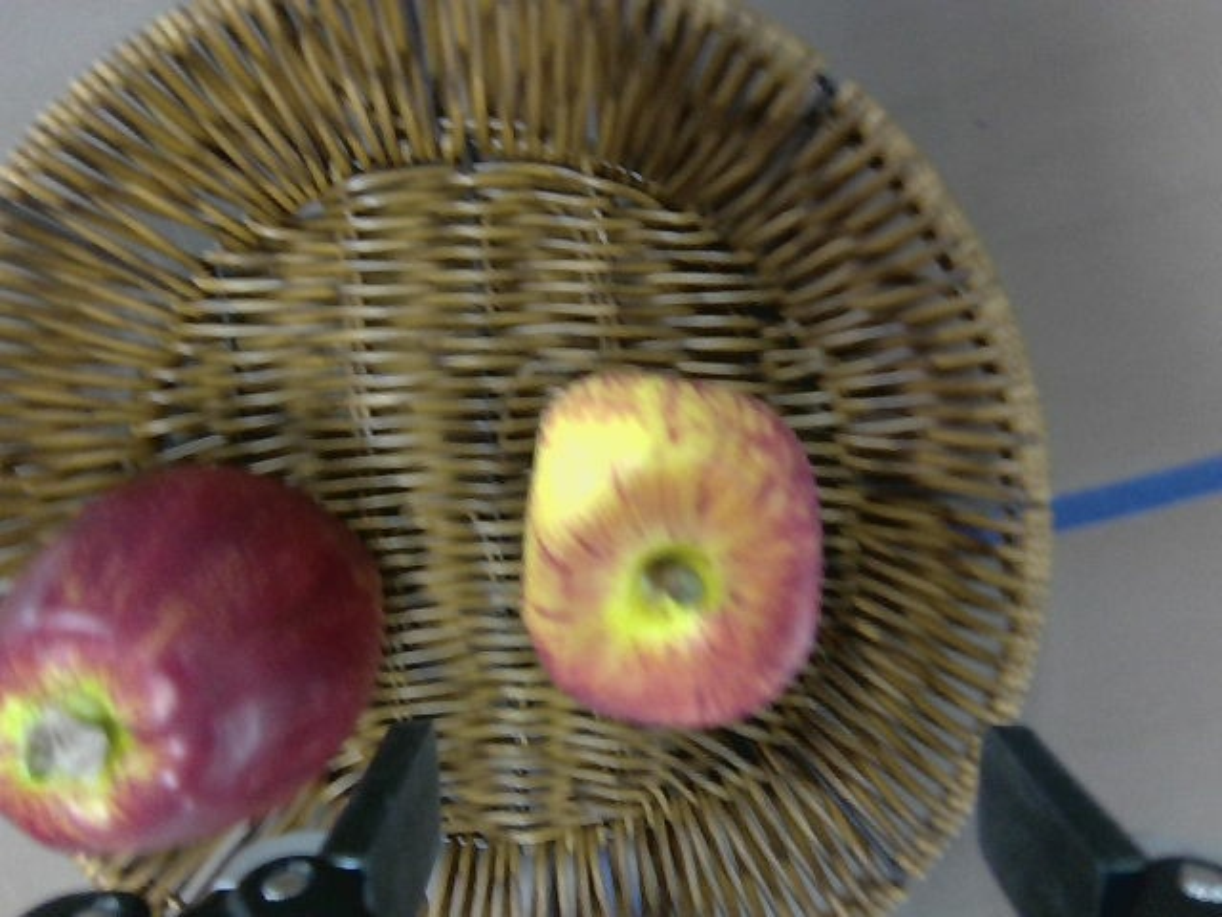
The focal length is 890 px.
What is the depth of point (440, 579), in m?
0.24
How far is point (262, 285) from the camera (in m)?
0.23
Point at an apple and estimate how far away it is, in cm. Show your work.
Position in the image: (673, 553)
Endpoints: (661, 724), (685, 381)
Size in the image = sqrt((685 - 661)**2 + (724 - 381)**2) = 344 px
Physical size ~ 7.4 cm
Depth = focal length * physical size / size in the image = 890 * 7.4 / 344 = 19.1 cm
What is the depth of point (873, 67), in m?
0.22
